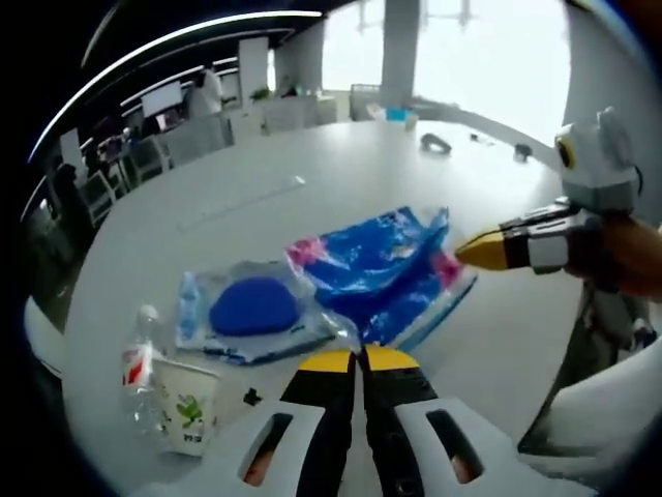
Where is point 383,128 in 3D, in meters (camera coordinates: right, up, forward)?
(0.149, 0.605, 0.929)

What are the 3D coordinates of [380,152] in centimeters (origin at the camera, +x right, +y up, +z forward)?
(8.8, 32.1, 63.7)

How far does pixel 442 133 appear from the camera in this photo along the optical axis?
100.0 cm

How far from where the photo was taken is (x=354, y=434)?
0.481ft

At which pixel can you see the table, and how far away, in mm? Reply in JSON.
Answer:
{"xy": [309, 166], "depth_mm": 541}

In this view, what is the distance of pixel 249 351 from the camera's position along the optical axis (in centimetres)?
19.4

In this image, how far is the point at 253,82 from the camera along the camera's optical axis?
3.417 m

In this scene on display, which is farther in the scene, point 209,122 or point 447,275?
point 209,122

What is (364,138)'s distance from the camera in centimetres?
77.1

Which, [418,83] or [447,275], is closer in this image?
[447,275]

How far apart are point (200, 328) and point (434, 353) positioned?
267mm

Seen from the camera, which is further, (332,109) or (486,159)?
(332,109)

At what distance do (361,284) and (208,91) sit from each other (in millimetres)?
2654

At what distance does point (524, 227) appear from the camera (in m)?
0.136

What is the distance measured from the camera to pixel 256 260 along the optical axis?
29.5cm

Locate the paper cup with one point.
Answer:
(187, 406)

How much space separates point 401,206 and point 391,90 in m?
1.799

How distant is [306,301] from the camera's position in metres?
0.239

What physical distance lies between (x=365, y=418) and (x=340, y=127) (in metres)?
1.056

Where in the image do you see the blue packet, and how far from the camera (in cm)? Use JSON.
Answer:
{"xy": [377, 271], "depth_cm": 15.2}

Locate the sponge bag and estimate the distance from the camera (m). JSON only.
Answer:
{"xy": [248, 310], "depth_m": 0.224}
